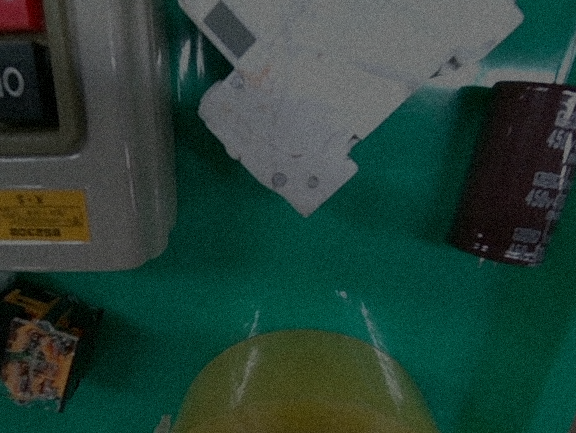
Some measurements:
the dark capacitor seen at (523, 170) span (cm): 5.1
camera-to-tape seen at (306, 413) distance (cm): 14.2
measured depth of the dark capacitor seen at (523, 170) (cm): 13.6
